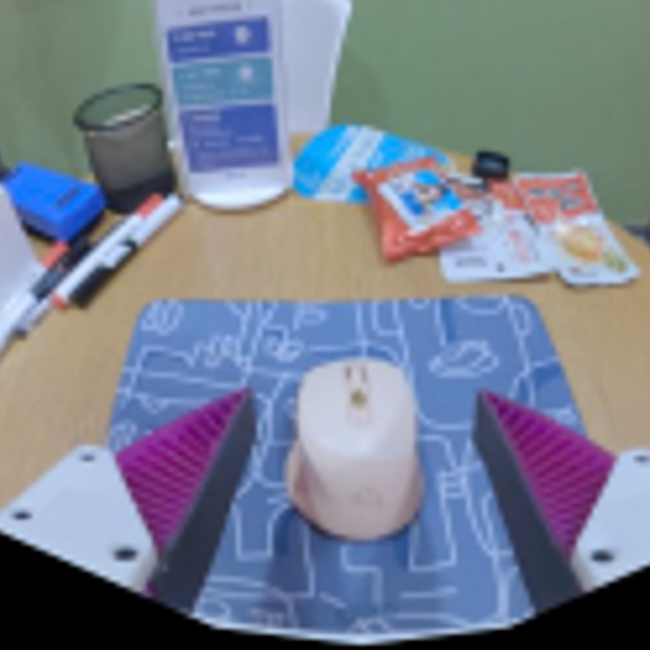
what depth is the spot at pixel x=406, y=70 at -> 1038 millimeters
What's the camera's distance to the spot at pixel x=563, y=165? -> 1254 millimeters
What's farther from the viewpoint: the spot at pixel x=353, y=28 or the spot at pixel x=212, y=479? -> The spot at pixel x=353, y=28
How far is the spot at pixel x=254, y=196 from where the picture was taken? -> 402 millimeters
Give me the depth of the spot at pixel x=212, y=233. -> 389 millimeters
